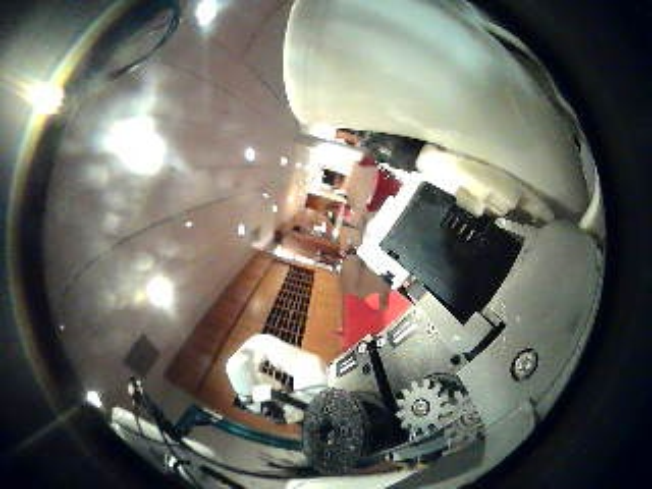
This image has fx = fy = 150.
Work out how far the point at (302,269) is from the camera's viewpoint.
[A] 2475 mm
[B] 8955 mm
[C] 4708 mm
C

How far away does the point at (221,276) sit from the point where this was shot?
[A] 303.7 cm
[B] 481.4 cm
A

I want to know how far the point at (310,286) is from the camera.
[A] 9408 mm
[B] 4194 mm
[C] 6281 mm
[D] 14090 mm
B

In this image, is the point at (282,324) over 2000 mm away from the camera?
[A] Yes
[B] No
A

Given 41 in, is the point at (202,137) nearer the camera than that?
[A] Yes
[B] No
B

